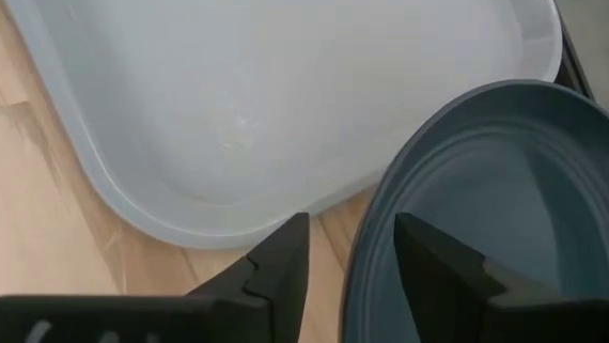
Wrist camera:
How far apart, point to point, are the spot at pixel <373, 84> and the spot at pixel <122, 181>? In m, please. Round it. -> ~0.16 m
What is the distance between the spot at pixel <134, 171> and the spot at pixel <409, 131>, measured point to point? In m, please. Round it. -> ~0.17 m
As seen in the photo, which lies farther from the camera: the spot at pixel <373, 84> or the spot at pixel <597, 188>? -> the spot at pixel <373, 84>
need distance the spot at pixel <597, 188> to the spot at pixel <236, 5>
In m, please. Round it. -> ~0.23 m
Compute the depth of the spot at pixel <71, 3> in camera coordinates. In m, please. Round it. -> ~0.18 m
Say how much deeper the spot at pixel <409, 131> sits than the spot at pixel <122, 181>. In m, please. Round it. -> ~0.07 m
